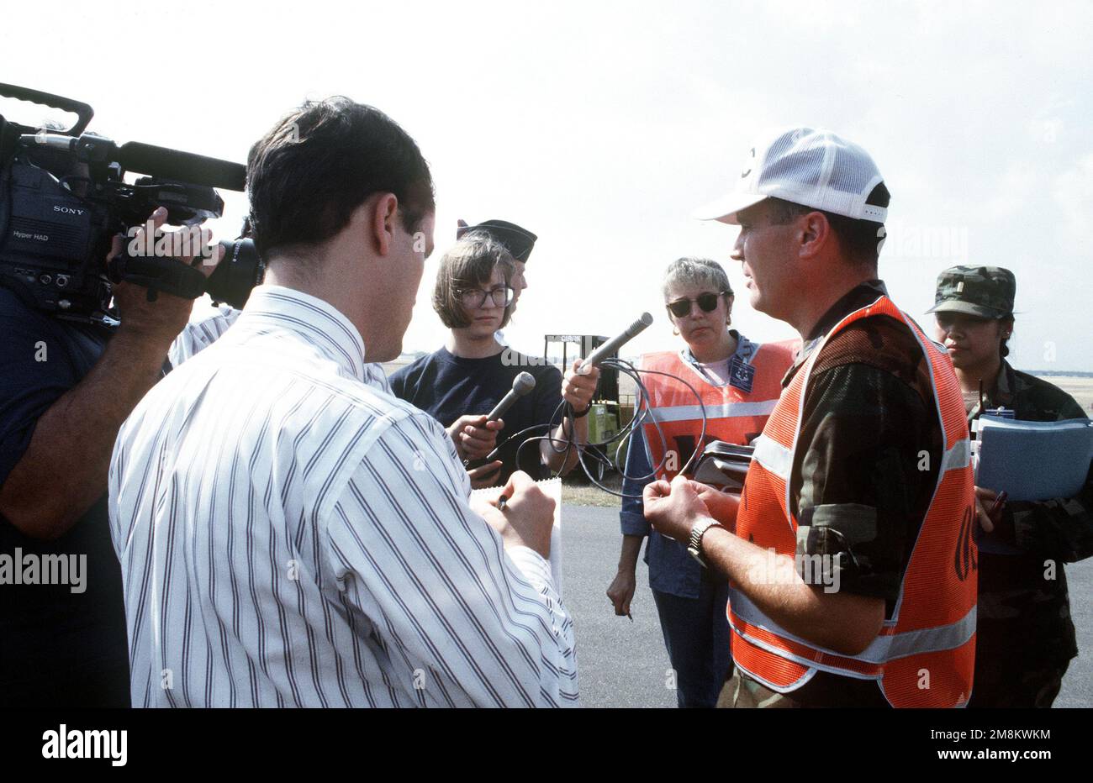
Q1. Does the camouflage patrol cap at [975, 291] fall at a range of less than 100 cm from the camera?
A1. no

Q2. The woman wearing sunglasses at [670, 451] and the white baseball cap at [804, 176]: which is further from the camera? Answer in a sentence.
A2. The woman wearing sunglasses is the farther one.

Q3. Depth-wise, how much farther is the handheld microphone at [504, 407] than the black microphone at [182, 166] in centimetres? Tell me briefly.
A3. Around 32 cm, I think.

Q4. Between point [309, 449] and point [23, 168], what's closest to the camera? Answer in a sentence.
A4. That's point [309, 449].

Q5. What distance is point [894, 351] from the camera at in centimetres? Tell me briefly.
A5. Maybe 127 cm.

